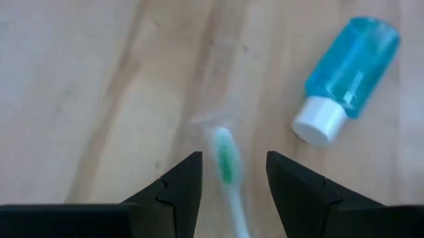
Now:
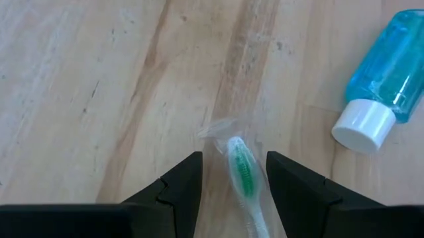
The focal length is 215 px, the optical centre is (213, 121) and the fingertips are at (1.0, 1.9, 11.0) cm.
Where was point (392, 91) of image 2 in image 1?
[344, 90]
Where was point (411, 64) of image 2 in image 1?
[362, 66]
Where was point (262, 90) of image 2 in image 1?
[229, 89]
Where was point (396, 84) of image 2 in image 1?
[348, 84]
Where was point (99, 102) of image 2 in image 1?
[71, 104]
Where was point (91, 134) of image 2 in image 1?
[63, 134]
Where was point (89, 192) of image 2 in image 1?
[59, 192]
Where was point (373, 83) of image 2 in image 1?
[328, 83]
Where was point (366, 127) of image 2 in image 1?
[320, 122]
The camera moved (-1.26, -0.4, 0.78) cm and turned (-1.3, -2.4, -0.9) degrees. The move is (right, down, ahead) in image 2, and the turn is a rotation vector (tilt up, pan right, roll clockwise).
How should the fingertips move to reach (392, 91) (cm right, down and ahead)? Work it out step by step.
Match in image 1: (344, 90)
Lens distortion: small
Corrected for the turn = (344, 90) rotated by (1.3, 2.4, 0.9) degrees = (358, 86)
Disparity in x = 358 - 392 = -34 px
Pixels from centre = 358 - 213 = 145 px
Depth = (focal length * move right - pixels from centre * move ahead) / disparity = (215 * (-1.26) - 145 * 0.78) / (-34) = (-270.9 - 113.1) / (-34) = -384 / (-34) = 11.3 cm
Right of the camera = (x - centre x) * depth / focal length = (392 - 213) * 11.3 / 215 = 9.4 cm
Down from the camera = (y - centre y) * depth / focal length = (91 - 121) * 11.3 / 215 = -1.6 cm
From the fingertips = (right, down, depth) - fingertips = (9.4, -1.6, 11.3) - (1.0, 1.9, 11.0) = (8.4, -3.5, 0.3) cm
Between the fingers? no
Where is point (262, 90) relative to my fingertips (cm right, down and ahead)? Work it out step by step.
Match in image 1: (229, 89)
Lens distortion: small
Corrected for the turn = (229, 89) rotated by (1.3, 2.4, 0.9) degrees = (239, 84)
Disparity in x = 239 - 262 = -23 px
Pixels from centre = 239 - 213 = 26 px
Depth = (focal length * move right - pixels from centre * move ahead) / disparity = (215 * (-1.26) - 26 * 0.78) / (-23) = (-270.9 - 20.28) / (-23) = -291.18 / (-23) = 12.7 cm
Right of the camera = (x - centre x) * depth / focal length = (262 - 213) * 12.7 / 215 = 2.9 cm
Down from the camera = (y - centre y) * depth / focal length = (90 - 121) * 12.7 / 215 = -1.8 cm
From the fingertips = (right, down, depth) - fingertips = (2.9, -1.8, 12.7) - (1.0, 1.9, 11.0) = (1.9, -3.7, 1.7) cm
Between the fingers? no
